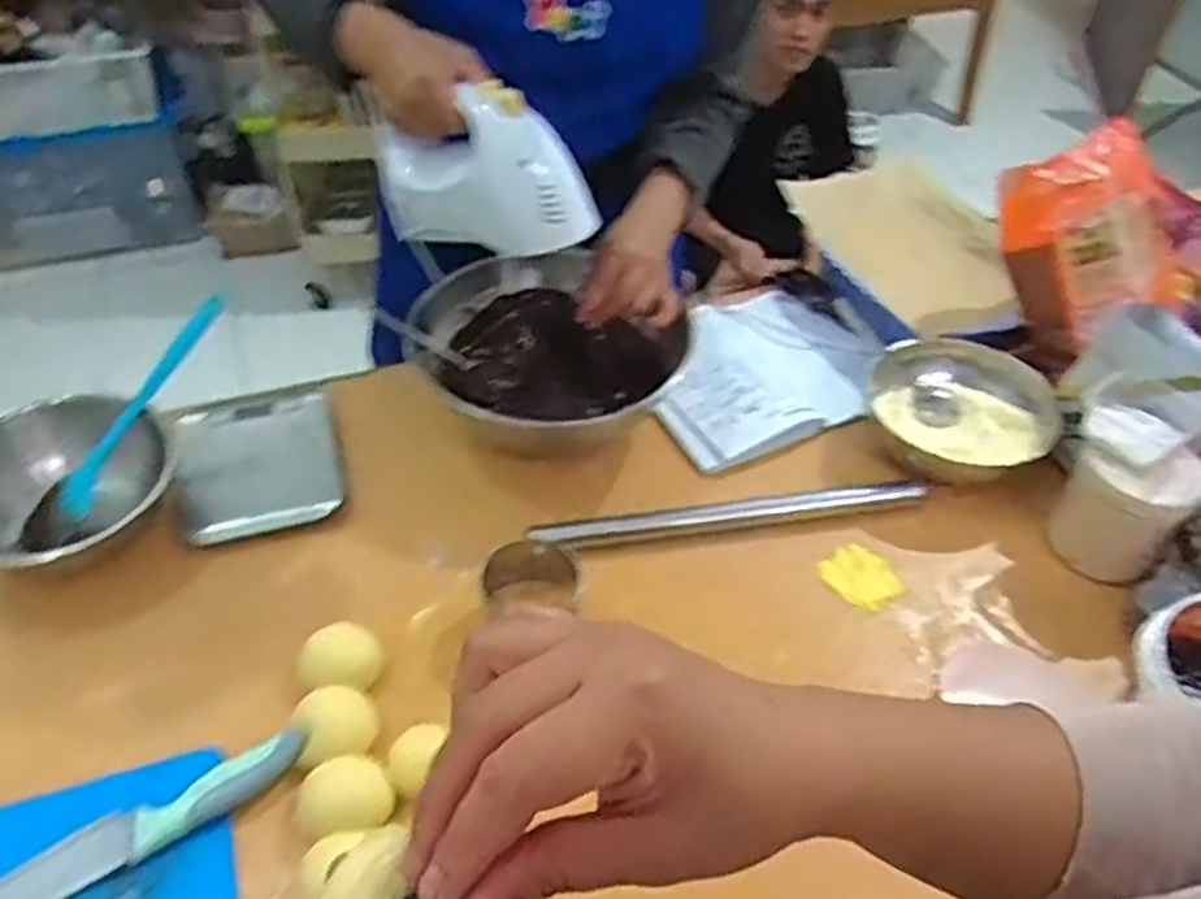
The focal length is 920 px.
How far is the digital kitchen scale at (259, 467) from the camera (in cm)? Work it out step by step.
Edges: (172, 484), (340, 447)
True size ≈ 15.9 cm
Apparent size = √((340 − 172)² + (484 − 447)²) = 172 px
Distance = focal length × true size ÷ apparent size = 920 × 15.9 ÷ 172 = 85.0 cm
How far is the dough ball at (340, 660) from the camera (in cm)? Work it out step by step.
Edges: (296, 659), (385, 659)
True size ≈ 6.7 cm
Apparent size = 385 − 296 = 89 px
Distance = focal length × true size ÷ apparent size = 920 × 6.7 ÷ 89 = 69.3 cm
